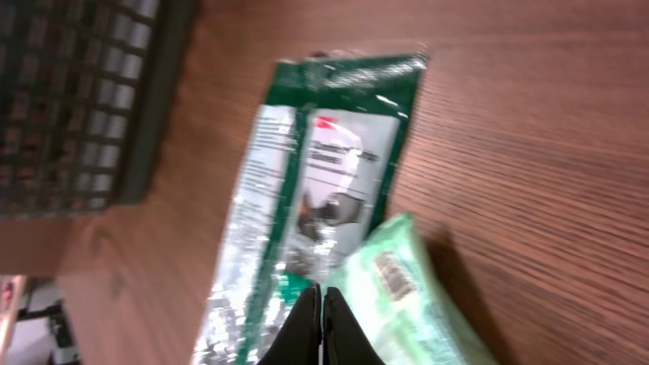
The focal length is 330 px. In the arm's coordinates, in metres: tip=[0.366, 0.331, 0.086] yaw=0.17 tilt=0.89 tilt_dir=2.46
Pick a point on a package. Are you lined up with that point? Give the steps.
Package: pixel (413, 323)
Going straight down, the gripper lands at: (419, 283)
Error right in the image ≈ -0.003 m
Error up in the image ≈ -0.018 m
Image right, in the arm's axes = (cos(yaw), sin(yaw)) = (cos(0.17), sin(0.17)) = (0.986, 0.169)
Image up, in the arm's axes = (-sin(yaw), cos(yaw)) = (-0.169, 0.986)
Move = error right × image right + error up × image up = -0.003 × (0.986, 0.169) + (-0.018) × (-0.169, 0.986) = (0.000, -0.018) m
New position = tip + move = (0.366, 0.331) + (0.000, -0.018) = (0.366, 0.313) m
Length of the move = √(0.000² + (-0.018)²) = 0.018 m
Lined up (within 0.02 m)? 0.018 < 0.02, so yes
